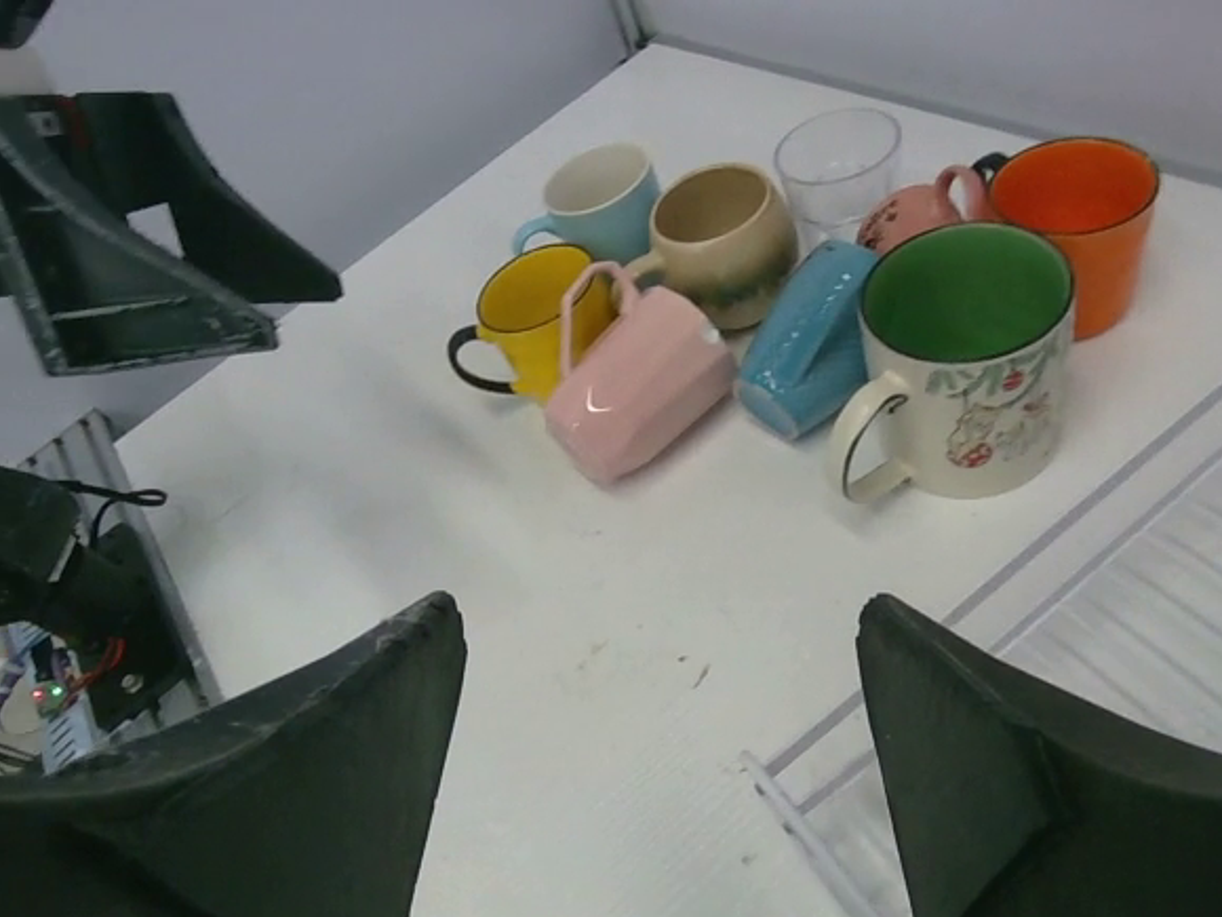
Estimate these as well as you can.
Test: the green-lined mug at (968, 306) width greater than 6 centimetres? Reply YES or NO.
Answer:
YES
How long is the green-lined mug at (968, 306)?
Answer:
14.4 centimetres
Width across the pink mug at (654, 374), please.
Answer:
11.6 centimetres
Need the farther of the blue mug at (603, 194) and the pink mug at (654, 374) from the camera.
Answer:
the blue mug
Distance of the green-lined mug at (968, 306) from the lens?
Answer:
45.0 centimetres
